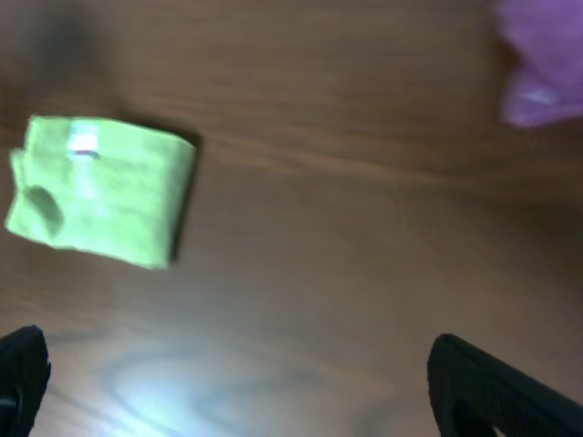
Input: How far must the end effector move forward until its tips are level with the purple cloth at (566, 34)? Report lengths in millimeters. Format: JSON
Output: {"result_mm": 301}
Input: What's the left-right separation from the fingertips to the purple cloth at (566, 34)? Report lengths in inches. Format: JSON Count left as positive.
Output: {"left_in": -11}
